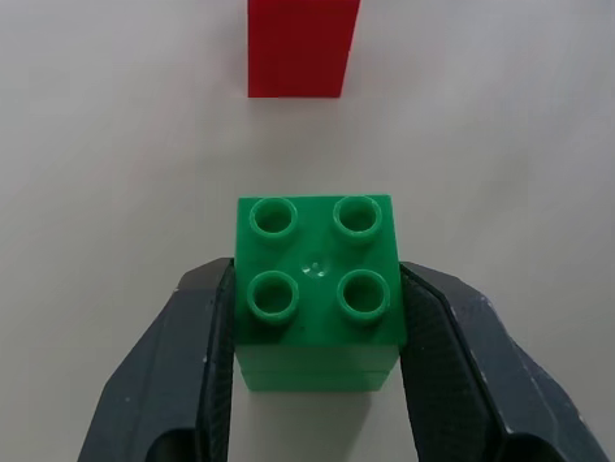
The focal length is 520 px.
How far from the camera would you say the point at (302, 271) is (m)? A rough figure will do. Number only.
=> 0.09
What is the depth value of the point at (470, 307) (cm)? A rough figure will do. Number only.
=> 7
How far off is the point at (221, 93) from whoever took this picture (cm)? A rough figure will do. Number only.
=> 18
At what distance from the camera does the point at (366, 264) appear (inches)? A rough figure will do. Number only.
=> 4
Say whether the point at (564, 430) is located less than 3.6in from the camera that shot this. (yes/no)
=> Yes.
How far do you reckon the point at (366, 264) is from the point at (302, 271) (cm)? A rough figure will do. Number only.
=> 1
